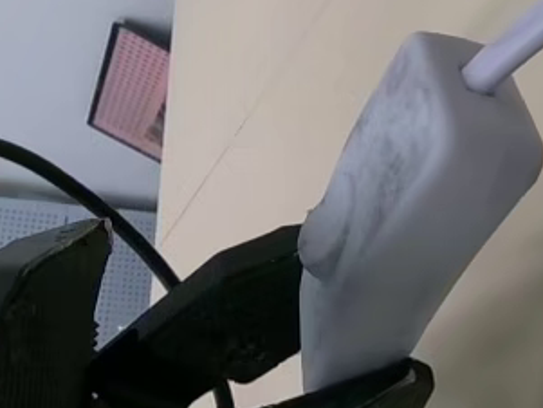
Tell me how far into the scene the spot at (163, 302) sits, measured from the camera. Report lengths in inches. Looks like 6.0 in.
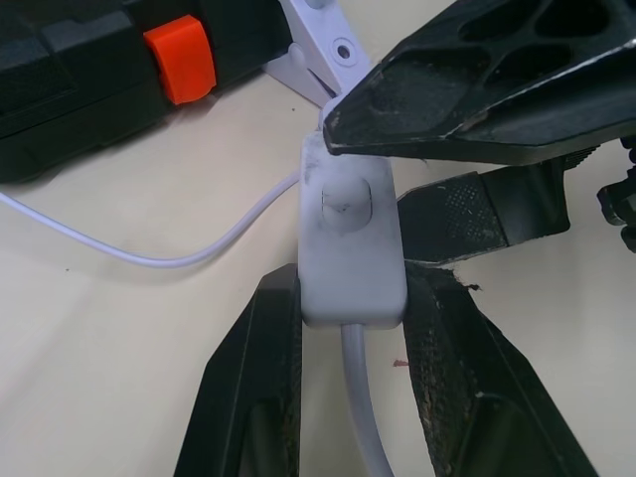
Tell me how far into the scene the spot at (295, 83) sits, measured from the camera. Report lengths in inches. Looks like 9.9 in.
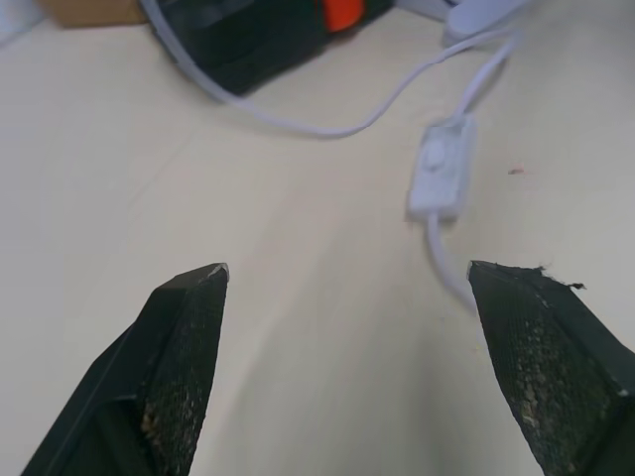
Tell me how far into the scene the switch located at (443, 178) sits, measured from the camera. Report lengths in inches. Looks like 8.4 in.
